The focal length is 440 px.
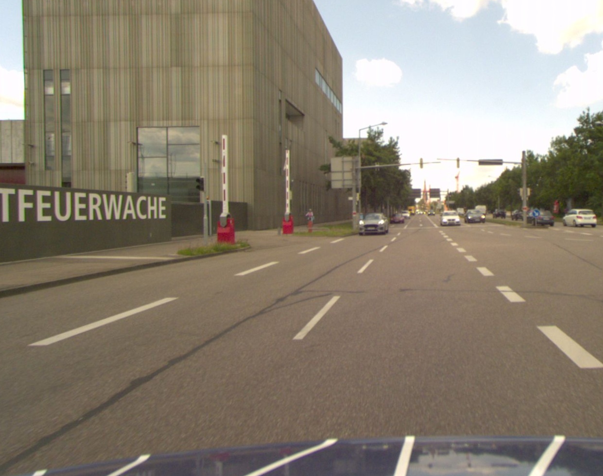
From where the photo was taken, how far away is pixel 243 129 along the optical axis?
35.5 metres

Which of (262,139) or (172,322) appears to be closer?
(172,322)

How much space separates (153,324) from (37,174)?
37116mm

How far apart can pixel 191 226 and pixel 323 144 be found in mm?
33605

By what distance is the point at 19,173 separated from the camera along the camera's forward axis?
4352cm

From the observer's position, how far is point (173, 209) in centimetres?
2599

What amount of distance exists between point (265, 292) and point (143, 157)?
101 ft

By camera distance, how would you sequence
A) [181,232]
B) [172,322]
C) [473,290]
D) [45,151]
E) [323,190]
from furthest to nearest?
[323,190]
[45,151]
[181,232]
[473,290]
[172,322]

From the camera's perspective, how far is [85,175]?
39.1m

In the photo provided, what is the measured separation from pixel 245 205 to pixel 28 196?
62.4ft

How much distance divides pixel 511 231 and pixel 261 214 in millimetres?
19326

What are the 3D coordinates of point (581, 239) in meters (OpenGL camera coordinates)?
(14.08, -0.15, -19.69)

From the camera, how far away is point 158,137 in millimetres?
40341

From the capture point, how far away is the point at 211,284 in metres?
11.8

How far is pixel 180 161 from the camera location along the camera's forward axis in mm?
42802

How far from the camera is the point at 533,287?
27.8ft

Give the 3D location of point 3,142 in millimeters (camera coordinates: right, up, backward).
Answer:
(-22106, 7596, -40836)

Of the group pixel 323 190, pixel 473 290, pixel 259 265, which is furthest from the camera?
pixel 323 190

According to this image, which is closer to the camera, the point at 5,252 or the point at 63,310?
the point at 63,310

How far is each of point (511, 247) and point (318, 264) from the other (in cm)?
848

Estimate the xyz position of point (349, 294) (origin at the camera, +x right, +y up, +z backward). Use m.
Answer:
(1.04, -1.15, -9.17)

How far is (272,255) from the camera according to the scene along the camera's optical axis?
18.5 metres

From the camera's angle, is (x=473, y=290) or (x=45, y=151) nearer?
(x=473, y=290)
